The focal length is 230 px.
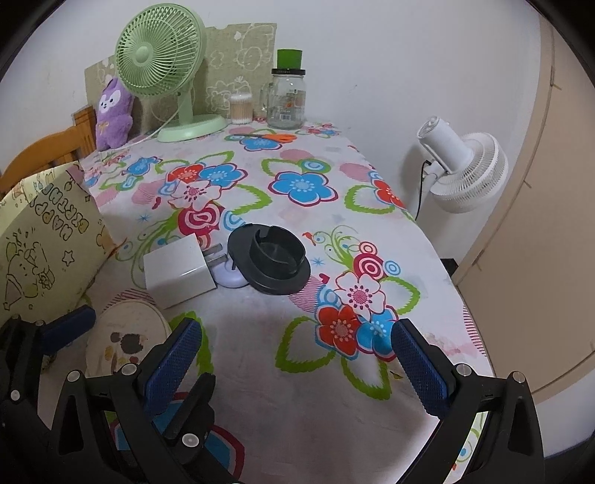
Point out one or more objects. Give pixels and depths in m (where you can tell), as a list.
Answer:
- white fan [461,168]: 0.467 m
- charger [179,270]: 0.135 m
- mirror case [123,343]
- ashtray [270,259]: 0.147 m

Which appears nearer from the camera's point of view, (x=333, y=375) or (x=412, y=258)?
(x=333, y=375)

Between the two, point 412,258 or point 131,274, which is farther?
point 412,258

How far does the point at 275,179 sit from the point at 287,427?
0.258m

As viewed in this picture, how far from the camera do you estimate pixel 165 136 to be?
39.5cm

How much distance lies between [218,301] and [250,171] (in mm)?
198

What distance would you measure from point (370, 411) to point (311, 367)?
4.5 centimetres

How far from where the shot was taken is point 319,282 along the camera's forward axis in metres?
0.169

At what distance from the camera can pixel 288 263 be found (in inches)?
6.00

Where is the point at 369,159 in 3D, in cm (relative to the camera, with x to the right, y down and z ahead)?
(23.6, -30.5, 66.0)

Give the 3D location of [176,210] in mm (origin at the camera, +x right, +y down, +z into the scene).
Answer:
(-129, -47, 220)

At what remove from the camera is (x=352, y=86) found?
490 millimetres

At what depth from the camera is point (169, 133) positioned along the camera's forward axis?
0.393 meters

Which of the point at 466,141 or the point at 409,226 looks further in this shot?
the point at 466,141

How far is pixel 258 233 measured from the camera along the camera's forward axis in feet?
0.542

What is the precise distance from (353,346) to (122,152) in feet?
1.932

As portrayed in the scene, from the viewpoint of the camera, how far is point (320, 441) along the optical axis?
92 millimetres

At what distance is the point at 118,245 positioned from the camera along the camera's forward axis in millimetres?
179
